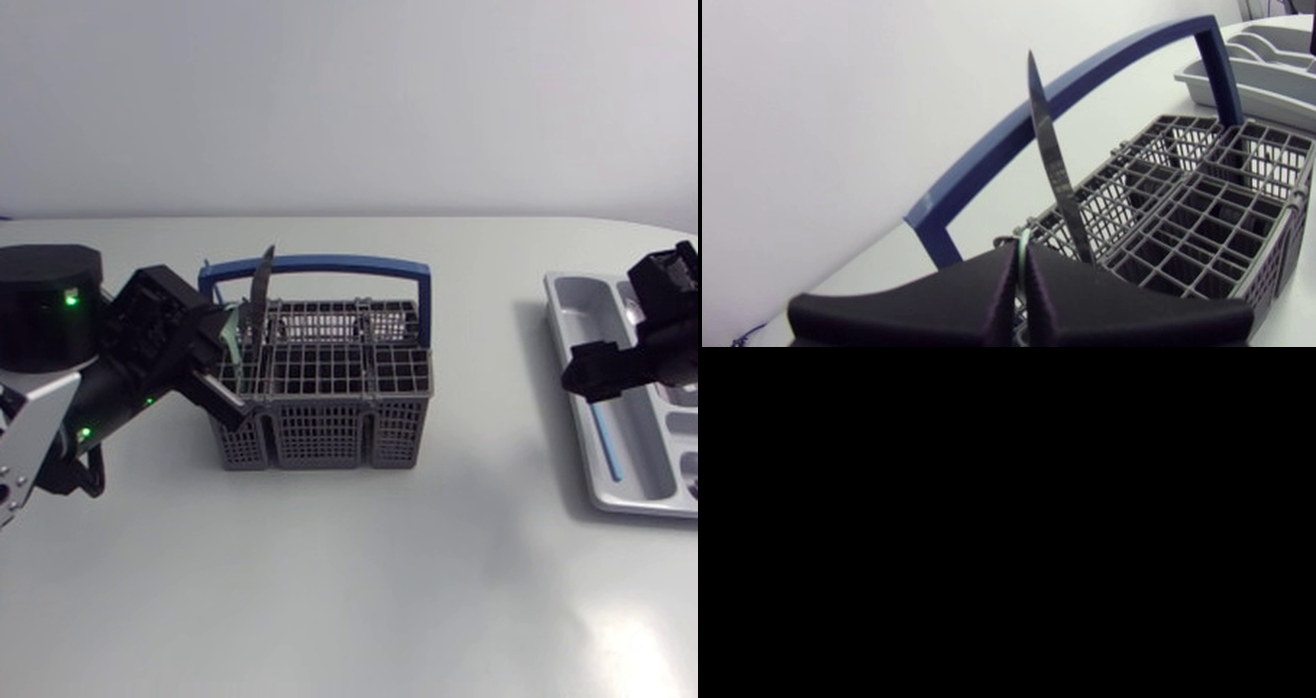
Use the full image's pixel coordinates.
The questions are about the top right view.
[request] is point (967, 45) closer than 13 inches to the camera
[reply] Nope
[request] Say the depth of point (1075, 170). Measure in inches. Just the number.
[reply] 19.2
[request] Which is farther out, point (1226, 289) or point (1004, 115)?
[reply] point (1004, 115)
[request] How far are point (967, 45) and point (1075, 170) from each other? Measure in inches. Just the number.
[reply] 13.1
